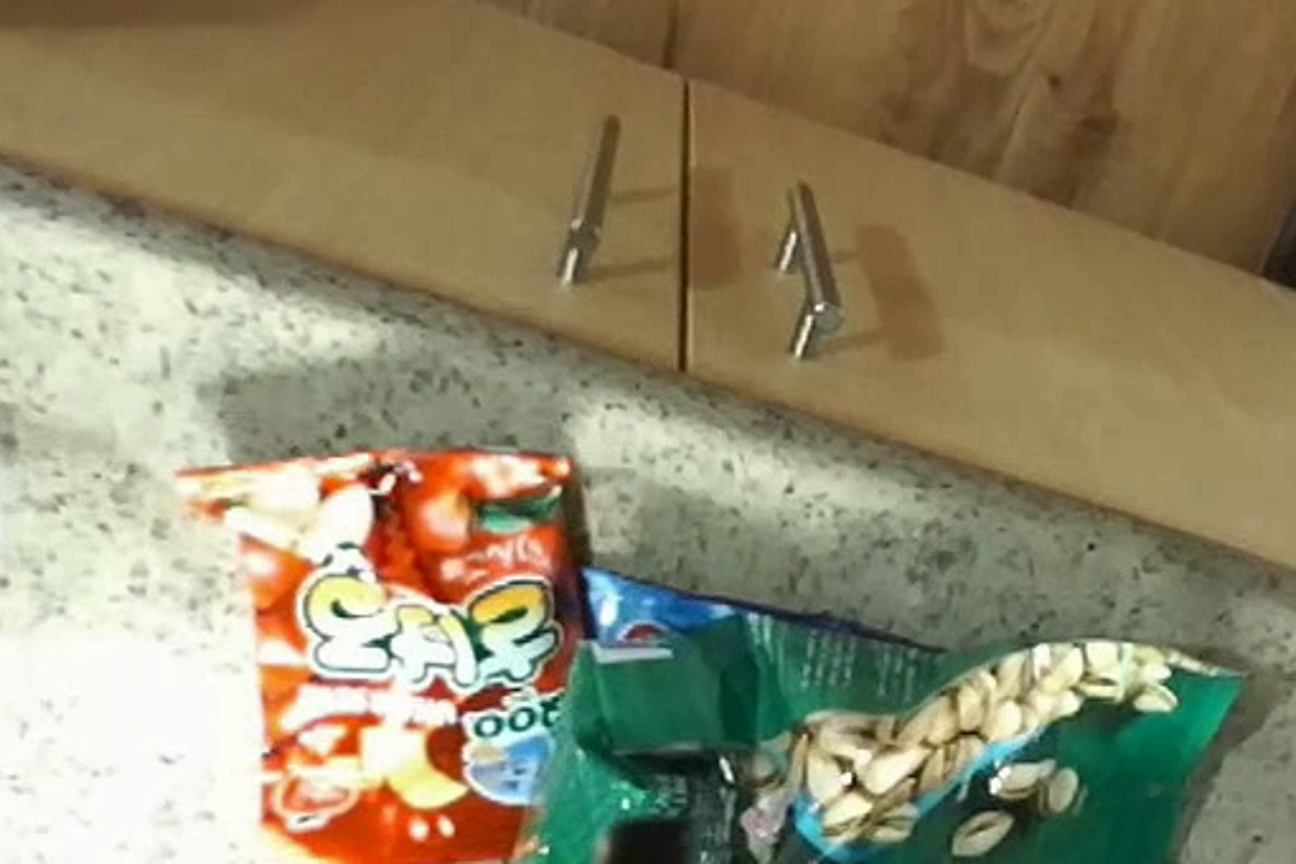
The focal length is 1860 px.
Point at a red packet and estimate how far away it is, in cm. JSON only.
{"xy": [400, 542], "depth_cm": 50.3}
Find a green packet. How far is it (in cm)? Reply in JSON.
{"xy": [918, 789], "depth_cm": 51.0}
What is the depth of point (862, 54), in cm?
126.2
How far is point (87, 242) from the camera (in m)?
0.47
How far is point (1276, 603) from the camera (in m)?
0.55
